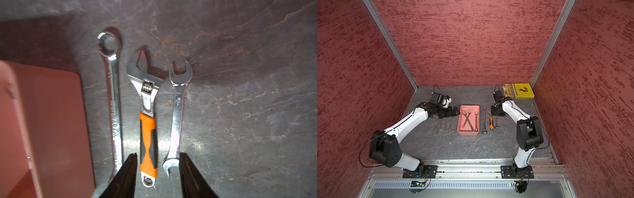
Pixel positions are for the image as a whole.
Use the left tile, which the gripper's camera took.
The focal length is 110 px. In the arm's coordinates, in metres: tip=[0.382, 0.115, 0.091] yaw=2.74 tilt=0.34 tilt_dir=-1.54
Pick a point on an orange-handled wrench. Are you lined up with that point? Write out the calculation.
Orange-handled wrench: pixel (148, 133)
Going straight down, the gripper lands at: (165, 122)
Error right in the picture ≈ -0.023 m
Error up in the picture ≈ -0.013 m
Picture right, in the arm's axes = (cos(yaw), sin(yaw)) = (cos(2.74), sin(2.74)) = (-0.920, 0.391)
Picture up, in the arm's axes = (-sin(yaw), cos(yaw)) = (-0.391, -0.920)
Move = error right × picture right + error up × picture up = -0.023 × (-0.920, 0.391) + (-0.013) × (-0.391, -0.920) = (0.026, 0.003) m
Goal = tip + move = (0.382, 0.115) + (0.026, 0.003) = (0.408, 0.118) m
Length of the move = √(0.026² + 0.003²) = 0.026 m
Lined up (within 0.02 m)? 0.026 ≥ 0.02, so no
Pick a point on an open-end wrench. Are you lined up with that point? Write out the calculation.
Open-end wrench: pixel (177, 111)
Going straight down, the gripper lands at: (165, 122)
Error right in the picture ≈ 0.019 m
Error up in the picture ≈ 0.019 m
Picture right, in the arm's axes = (cos(yaw), sin(yaw)) = (cos(2.74), sin(2.74)) = (-0.920, 0.391)
Picture up, in the arm's axes = (-sin(yaw), cos(yaw)) = (-0.391, -0.920)
Move = error right × picture right + error up × picture up = 0.019 × (-0.920, 0.391) + 0.019 × (-0.391, -0.920) = (-0.025, -0.010) m
Goal = tip + move = (0.382, 0.115) + (-0.025, -0.010) = (0.357, 0.105) m
Length of the move = √((-0.025)² + (-0.010)²) = 0.027 m
Lined up (within 0.02 m)? 0.027 ≥ 0.02, so no
